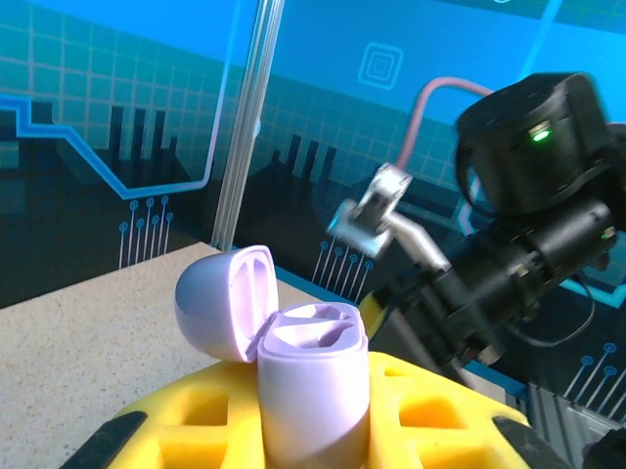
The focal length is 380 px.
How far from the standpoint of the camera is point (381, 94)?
728mm

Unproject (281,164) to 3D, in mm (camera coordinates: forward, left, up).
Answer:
(853, 71, 155)

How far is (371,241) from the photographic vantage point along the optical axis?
0.791 ft

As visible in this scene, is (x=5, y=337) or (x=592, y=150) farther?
(x=5, y=337)

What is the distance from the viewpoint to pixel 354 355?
0.064 metres

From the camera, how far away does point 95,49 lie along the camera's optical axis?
1.710 ft

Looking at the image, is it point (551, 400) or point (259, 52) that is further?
point (259, 52)

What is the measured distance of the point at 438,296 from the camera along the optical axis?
0.208 meters

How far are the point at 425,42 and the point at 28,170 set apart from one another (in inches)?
25.97

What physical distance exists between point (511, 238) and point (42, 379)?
1.709ft

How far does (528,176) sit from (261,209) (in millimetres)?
734

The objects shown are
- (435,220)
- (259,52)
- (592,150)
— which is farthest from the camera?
(259,52)

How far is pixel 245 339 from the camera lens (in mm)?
73

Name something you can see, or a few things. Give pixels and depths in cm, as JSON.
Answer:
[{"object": "purple charging case", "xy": [313, 376], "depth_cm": 6.0}]

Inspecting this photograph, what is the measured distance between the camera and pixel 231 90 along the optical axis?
794 mm

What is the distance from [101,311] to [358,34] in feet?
2.181

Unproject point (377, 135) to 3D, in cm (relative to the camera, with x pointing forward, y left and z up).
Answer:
(75.0, -12.6, 19.4)

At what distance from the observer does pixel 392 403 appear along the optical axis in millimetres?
66
